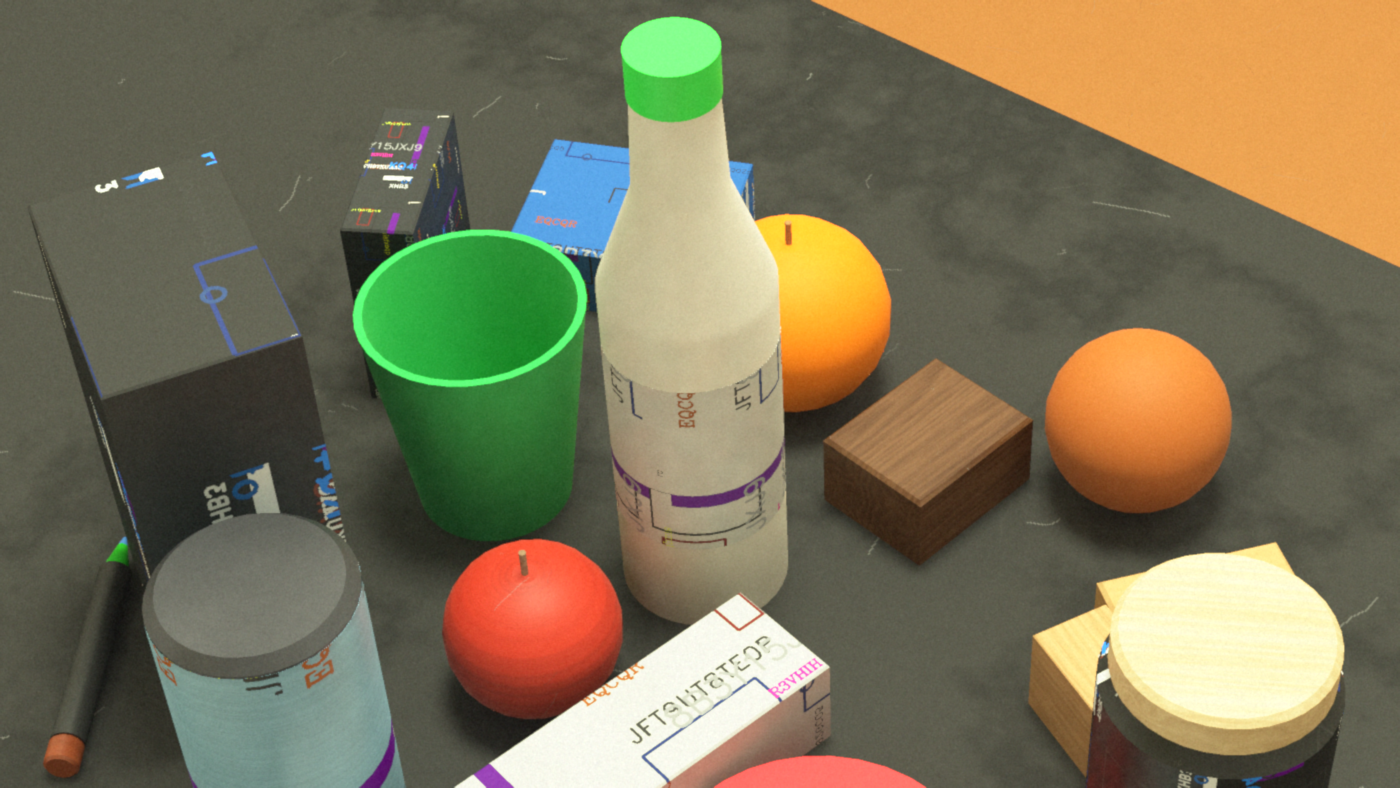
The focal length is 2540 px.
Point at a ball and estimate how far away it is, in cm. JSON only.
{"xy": [1138, 420], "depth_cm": 88.8}
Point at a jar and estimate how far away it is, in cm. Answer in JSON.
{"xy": [1217, 680], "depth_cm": 67.9}
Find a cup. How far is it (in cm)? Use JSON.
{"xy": [473, 329], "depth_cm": 94.7}
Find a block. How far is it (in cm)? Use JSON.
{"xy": [927, 460], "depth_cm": 91.1}
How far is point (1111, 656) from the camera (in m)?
0.694
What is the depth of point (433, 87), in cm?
114.0
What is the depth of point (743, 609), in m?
0.859
